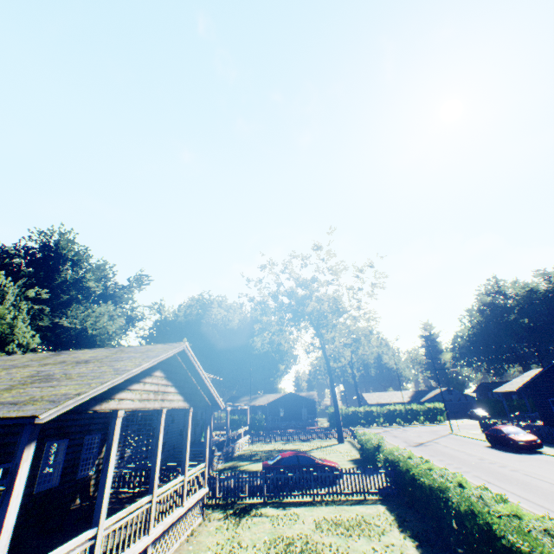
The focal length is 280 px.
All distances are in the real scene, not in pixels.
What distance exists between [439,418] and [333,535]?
48.6 metres

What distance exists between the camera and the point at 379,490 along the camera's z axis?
1374cm

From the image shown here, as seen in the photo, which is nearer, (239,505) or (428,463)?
(428,463)

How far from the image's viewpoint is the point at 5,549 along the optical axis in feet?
14.5

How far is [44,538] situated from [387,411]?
2022 inches

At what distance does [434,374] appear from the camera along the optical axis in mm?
76062

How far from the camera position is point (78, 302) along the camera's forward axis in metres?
40.7

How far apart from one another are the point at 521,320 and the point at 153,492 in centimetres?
8113

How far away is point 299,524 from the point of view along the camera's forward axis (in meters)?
11.2

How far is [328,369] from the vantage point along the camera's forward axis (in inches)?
1375

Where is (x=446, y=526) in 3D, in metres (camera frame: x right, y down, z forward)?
(5.50, 8.12, 9.01)

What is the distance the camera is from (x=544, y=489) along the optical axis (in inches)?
531

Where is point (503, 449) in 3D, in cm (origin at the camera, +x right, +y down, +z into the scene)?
(1897, 1448, 2322)

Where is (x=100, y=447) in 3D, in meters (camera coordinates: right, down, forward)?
(-8.43, 8.14, 13.25)

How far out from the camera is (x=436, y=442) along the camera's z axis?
28.3m

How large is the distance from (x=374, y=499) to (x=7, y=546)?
565 inches

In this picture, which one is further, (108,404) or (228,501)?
(228,501)

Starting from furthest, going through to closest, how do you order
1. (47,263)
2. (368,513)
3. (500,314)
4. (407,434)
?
(500,314) > (47,263) > (407,434) > (368,513)

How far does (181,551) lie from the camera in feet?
31.2

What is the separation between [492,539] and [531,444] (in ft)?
69.4

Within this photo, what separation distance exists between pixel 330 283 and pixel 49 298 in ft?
122

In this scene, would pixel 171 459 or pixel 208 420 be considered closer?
pixel 208 420

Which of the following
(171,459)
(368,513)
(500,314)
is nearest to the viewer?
(368,513)
